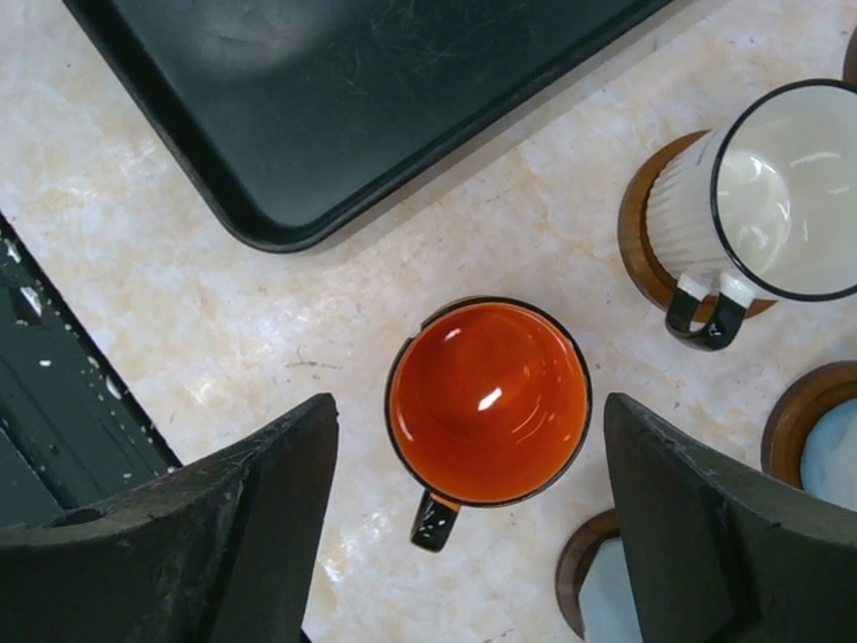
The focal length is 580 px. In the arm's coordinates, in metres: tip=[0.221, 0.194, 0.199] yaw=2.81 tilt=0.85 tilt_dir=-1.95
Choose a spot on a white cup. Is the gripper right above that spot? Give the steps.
White cup: at (784, 201)
Where the gripper would land: (459, 357)
Offset right in the picture ~ 0.183 m
Offset up in the picture ~ 0.089 m
Picture right, in the arm's axes = (cos(yaw), sin(yaw)) = (cos(2.81), sin(2.81)) = (-0.946, 0.326)
Picture up, in the arm's axes = (-sin(yaw), cos(yaw)) = (-0.326, -0.946)
Move = offset right * picture right + offset up * picture up = 0.183 * (-0.946, 0.326) + 0.089 * (-0.326, -0.946) = (-0.202, -0.025) m
Target = tip + move = (0.221, 0.194) + (-0.202, -0.025) = (0.019, 0.169) m
Length of the move = sqrt((-0.202)**2 + (-0.025)**2) = 0.204 m
Lined up (within 0.02 m)? 0.204 >= 0.02, so no
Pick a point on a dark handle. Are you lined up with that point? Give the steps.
Dark handle: at (437, 515)
Where the gripper would land: (459, 357)
Offset right in the picture ~ -0.010 m
Offset up in the picture ~ -0.065 m
Picture right, in the arm's axes = (cos(yaw), sin(yaw)) = (cos(2.81), sin(2.81)) = (-0.946, 0.326)
Picture up, in the arm's axes = (-sin(yaw), cos(yaw)) = (-0.326, -0.946)
Move = offset right * picture right + offset up * picture up = -0.010 * (-0.946, 0.326) + (-0.065) * (-0.326, -0.946) = (0.031, 0.058) m
Target = tip + move = (0.221, 0.194) + (0.031, 0.058) = (0.252, 0.252) m
Length of the move = sqrt(0.031**2 + 0.058**2) = 0.066 m
Lined up (within 0.02 m)? 0.066 >= 0.02, so no
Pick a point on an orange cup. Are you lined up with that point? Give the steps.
Orange cup: at (488, 402)
Where the gripper would land: (459, 357)
Offset right in the picture ~ 0.017 m
Offset up in the picture ~ -0.026 m
Picture right, in the arm's axes = (cos(yaw), sin(yaw)) = (cos(2.81), sin(2.81)) = (-0.946, 0.326)
Picture up, in the arm's axes = (-sin(yaw), cos(yaw)) = (-0.326, -0.946)
Move = offset right * picture right + offset up * picture up = 0.017 * (-0.946, 0.326) + (-0.026) * (-0.326, -0.946) = (-0.008, 0.030) m
Target = tip + move = (0.221, 0.194) + (-0.008, 0.030) = (0.213, 0.224) m
Length of the move = sqrt((-0.008)**2 + 0.030**2) = 0.031 m
Lined up (within 0.02 m)? 0.031 >= 0.02, so no
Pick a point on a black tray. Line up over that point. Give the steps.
Black tray: at (309, 99)
Where the gripper would land: (459, 357)
Offset right in the picture ~ -0.084 m
Offset up in the picture ~ 0.143 m
Picture right, in the arm's axes = (cos(yaw), sin(yaw)) = (cos(2.81), sin(2.81)) = (-0.946, 0.326)
Picture up, in the arm's axes = (-sin(yaw), cos(yaw)) = (-0.326, -0.946)
Move = offset right * picture right + offset up * picture up = -0.084 * (-0.946, 0.326) + 0.143 * (-0.326, -0.946) = (0.033, -0.163) m
Target = tip + move = (0.221, 0.194) + (0.033, -0.163) = (0.254, 0.031) m
Length of the move = sqrt(0.033**2 + (-0.163)**2) = 0.166 m
Lined up already (within 0.02 m)? 0.166 >= 0.02, so no
